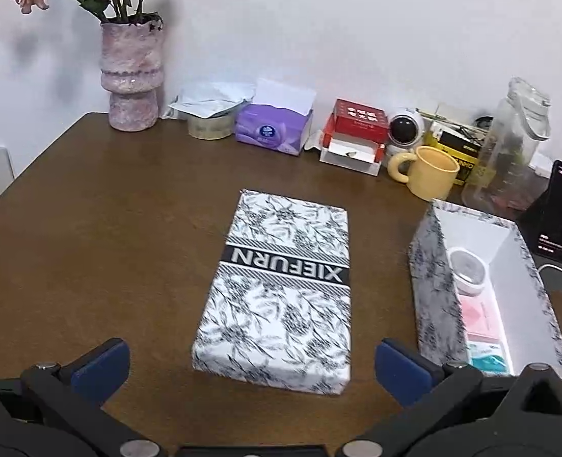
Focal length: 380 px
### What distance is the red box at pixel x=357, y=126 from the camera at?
674 mm.

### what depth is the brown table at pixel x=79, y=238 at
472 mm.

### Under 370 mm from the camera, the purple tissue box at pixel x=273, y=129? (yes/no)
No.

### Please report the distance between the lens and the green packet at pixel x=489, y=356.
393 mm.

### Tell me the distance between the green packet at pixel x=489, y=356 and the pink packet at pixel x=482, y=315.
69 mm.

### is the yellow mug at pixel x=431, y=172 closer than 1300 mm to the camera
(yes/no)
Yes.

